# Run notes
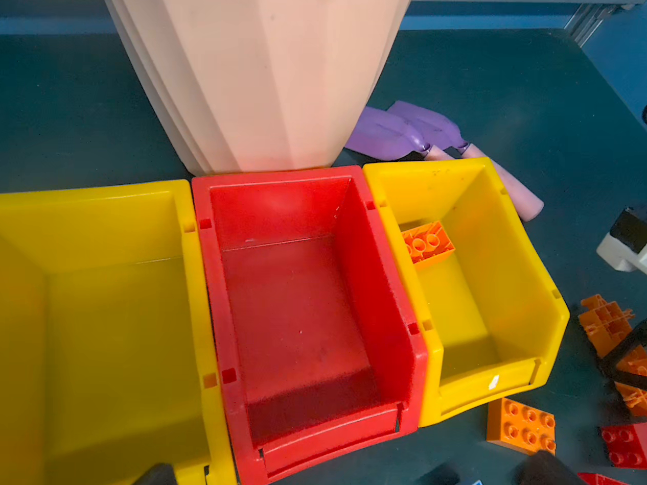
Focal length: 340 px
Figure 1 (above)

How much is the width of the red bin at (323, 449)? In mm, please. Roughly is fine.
roughly 118mm
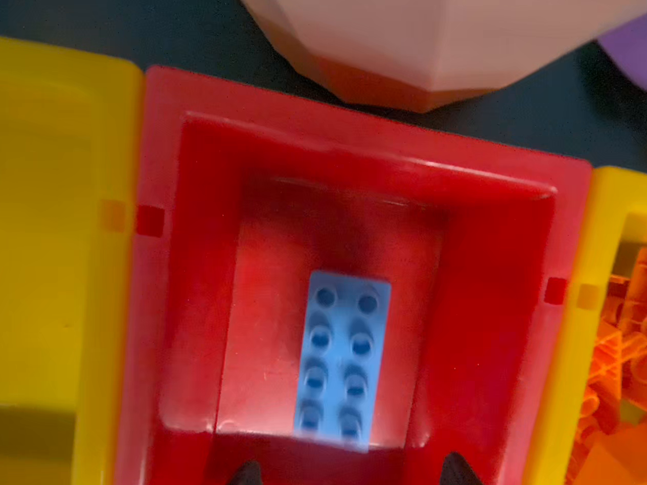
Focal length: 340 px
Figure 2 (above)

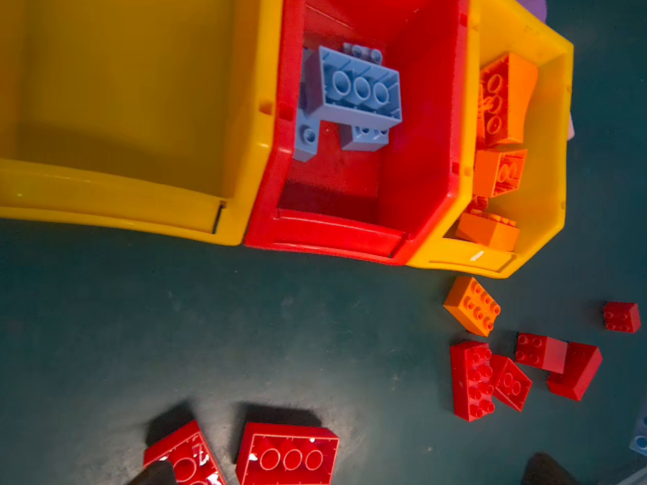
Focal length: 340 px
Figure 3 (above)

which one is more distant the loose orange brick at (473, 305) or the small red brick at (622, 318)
the small red brick
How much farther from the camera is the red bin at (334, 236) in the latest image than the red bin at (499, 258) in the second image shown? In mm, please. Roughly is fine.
99mm
